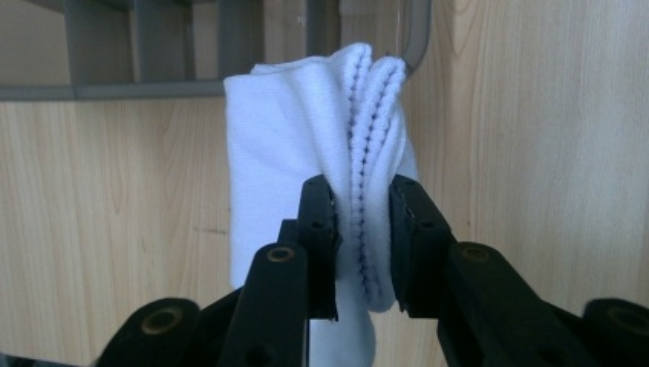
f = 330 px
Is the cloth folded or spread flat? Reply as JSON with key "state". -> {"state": "folded"}
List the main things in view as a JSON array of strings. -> ["white cloth", "black gripper", "grey divided tray", "wood-grain surface"]
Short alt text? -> Black gripper pinching a white cloth
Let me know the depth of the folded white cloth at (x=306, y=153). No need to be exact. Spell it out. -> Four inches.
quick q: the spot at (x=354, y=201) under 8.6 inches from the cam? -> Yes.
